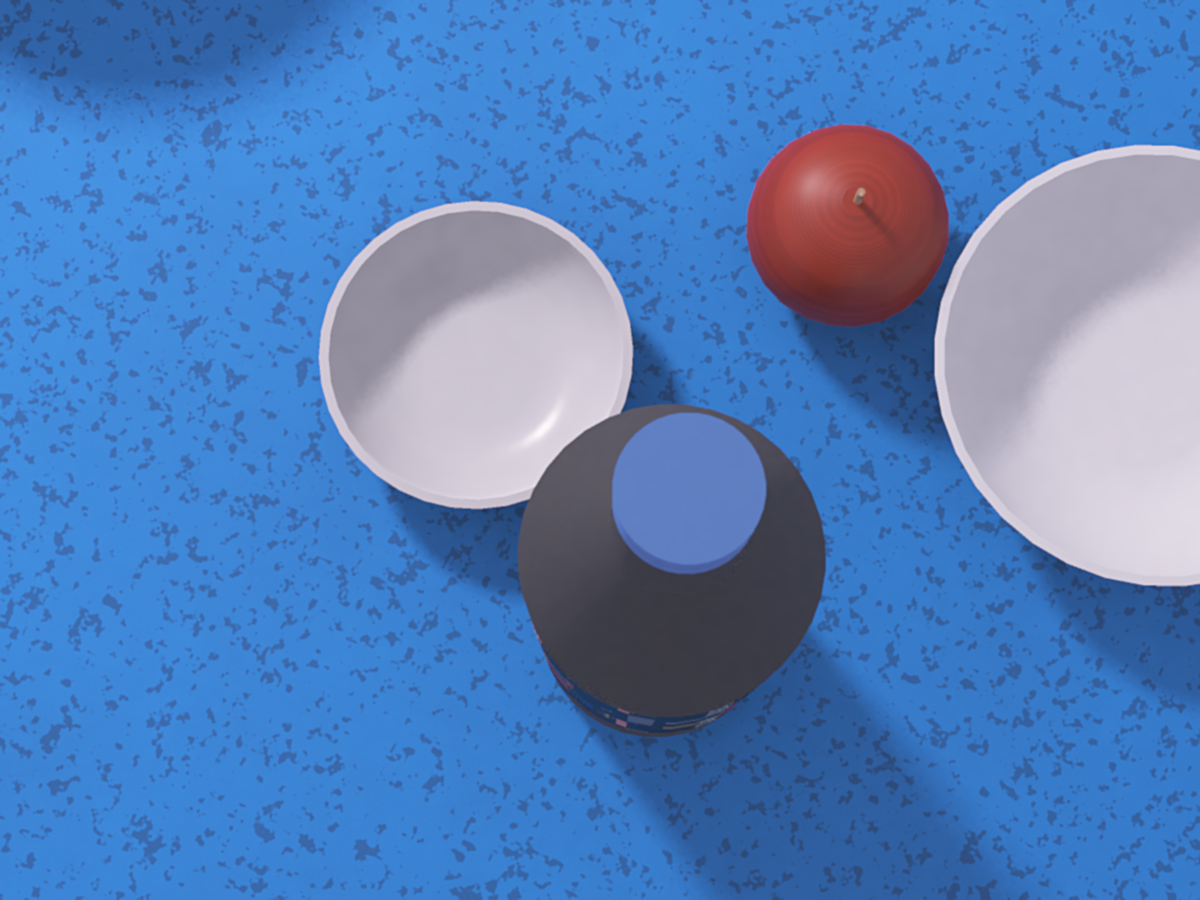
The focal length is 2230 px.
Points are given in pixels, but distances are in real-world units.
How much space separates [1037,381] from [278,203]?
0.859 feet

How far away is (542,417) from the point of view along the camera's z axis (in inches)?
29.10

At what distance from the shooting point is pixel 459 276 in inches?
29.33

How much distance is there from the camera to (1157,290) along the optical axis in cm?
74.5

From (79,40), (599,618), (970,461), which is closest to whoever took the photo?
(599,618)

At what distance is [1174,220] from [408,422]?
0.262 meters

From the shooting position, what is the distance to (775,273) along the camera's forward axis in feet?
2.325

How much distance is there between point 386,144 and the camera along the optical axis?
759 millimetres

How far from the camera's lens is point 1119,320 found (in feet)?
2.441

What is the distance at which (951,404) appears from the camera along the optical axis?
2.314ft

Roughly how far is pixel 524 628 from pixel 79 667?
14.6 cm

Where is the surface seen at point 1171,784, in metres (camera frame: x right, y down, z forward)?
(0.185, 0.109, 0.723)

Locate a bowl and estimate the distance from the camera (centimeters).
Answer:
[472, 352], 74.3 centimeters

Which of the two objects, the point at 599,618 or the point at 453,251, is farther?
the point at 453,251

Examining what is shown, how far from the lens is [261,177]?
0.757 meters

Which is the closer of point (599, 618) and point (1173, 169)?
point (599, 618)

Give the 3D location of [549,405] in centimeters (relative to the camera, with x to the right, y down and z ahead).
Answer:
(-1.7, -1.5, 74.0)

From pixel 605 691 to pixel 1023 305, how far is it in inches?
10.44
